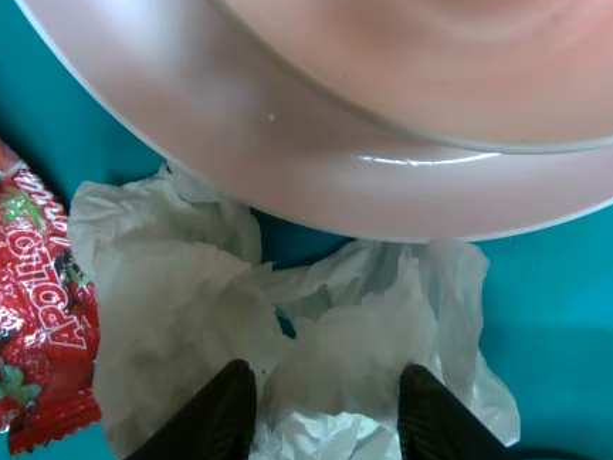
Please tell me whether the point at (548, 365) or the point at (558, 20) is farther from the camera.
point at (548, 365)
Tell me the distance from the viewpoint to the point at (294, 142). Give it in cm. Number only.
10.1
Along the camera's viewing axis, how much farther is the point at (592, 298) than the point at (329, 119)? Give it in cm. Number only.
2.3
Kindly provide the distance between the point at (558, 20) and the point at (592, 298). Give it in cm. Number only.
7.6
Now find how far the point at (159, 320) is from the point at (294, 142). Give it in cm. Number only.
4.8
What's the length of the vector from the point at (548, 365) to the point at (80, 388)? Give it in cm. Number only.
12.8
